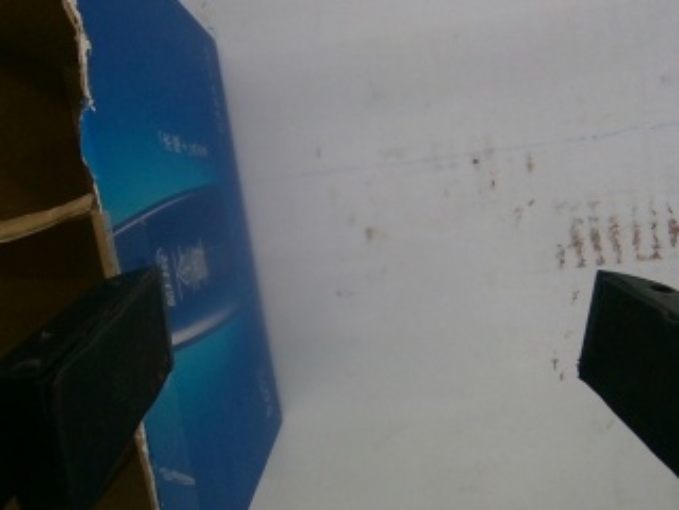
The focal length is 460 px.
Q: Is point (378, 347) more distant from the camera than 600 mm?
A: nope
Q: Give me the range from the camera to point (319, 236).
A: about 29 cm
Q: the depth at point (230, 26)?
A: about 27 cm
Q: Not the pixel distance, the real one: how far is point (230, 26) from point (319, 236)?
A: about 14 cm
